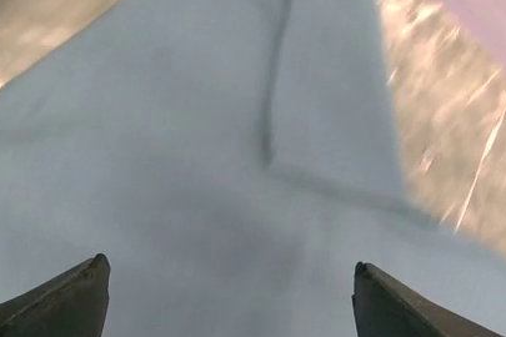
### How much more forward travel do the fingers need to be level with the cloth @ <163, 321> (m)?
About 0.049 m.

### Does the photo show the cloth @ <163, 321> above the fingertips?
No.

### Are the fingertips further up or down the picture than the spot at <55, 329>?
Up.

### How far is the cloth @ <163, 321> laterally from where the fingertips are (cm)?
Left: 4.5 cm.

